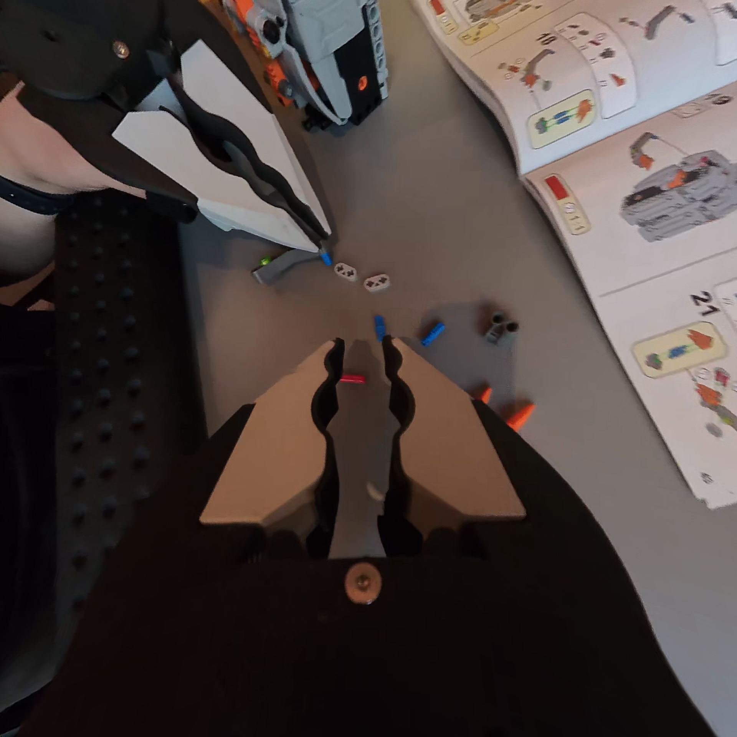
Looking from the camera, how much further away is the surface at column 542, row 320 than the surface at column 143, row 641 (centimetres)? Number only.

11.8

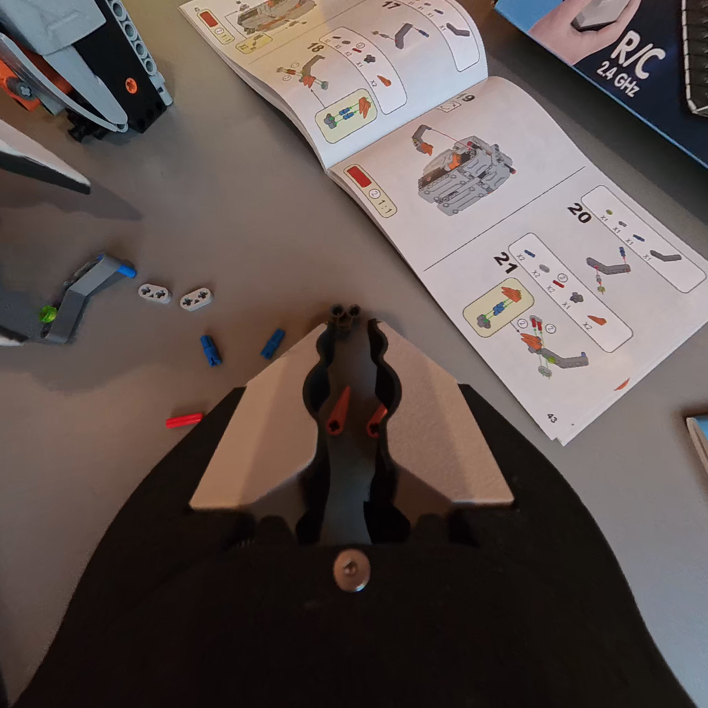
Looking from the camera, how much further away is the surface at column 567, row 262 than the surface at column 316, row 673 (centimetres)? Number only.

11.9

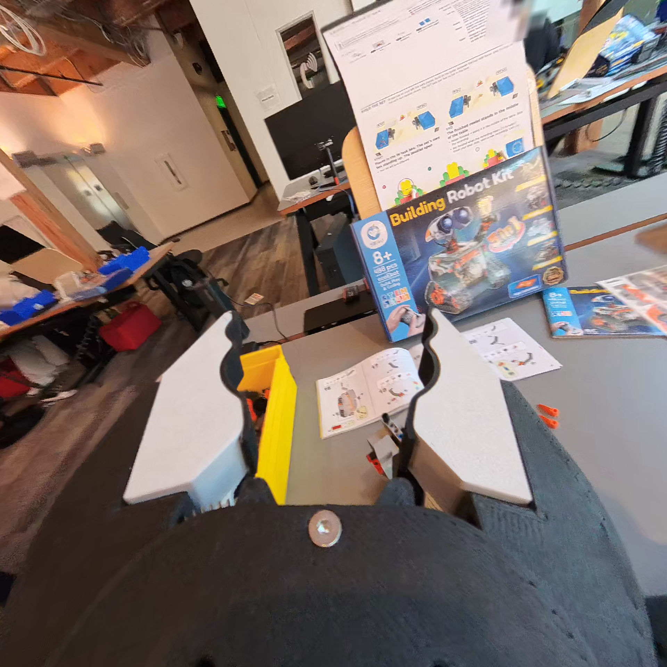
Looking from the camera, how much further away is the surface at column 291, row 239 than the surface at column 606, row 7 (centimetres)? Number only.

250.2

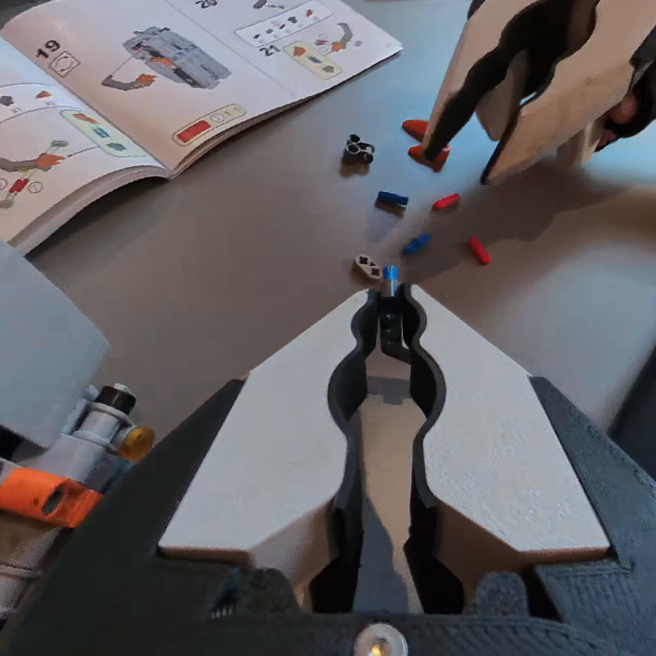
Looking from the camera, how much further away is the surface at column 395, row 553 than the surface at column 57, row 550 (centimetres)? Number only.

5.9

